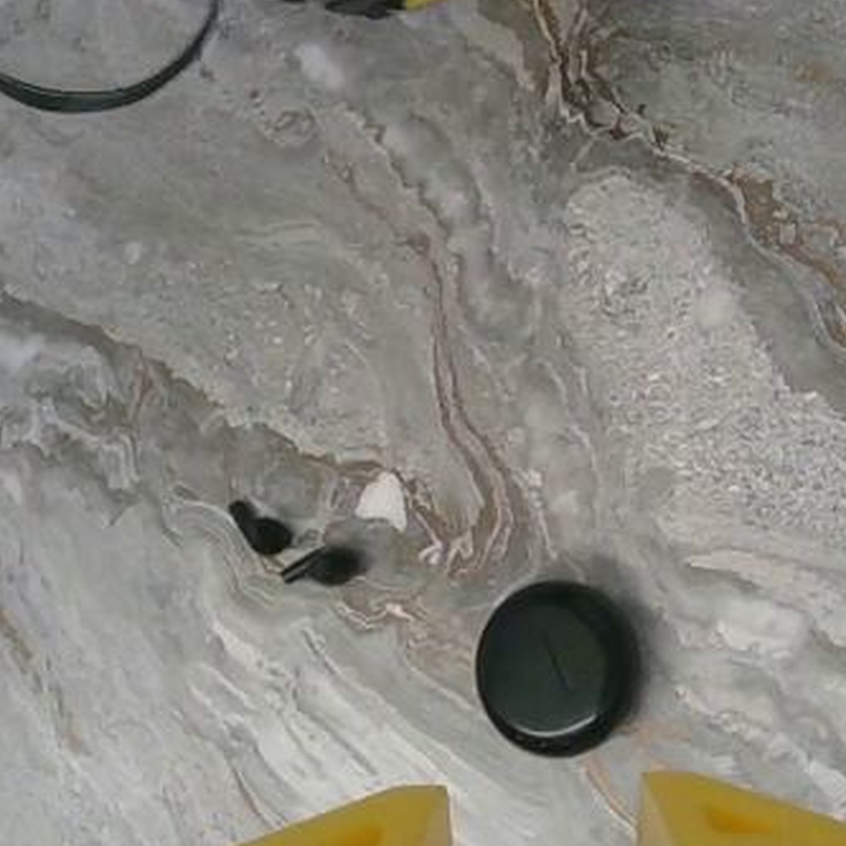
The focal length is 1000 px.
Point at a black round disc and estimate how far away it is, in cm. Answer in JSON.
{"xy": [560, 656], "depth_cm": 27.2}
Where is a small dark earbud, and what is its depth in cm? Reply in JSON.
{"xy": [265, 534], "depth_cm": 34.5}
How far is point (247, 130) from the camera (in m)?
0.40
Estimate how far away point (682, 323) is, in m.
0.30
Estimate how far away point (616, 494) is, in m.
0.30
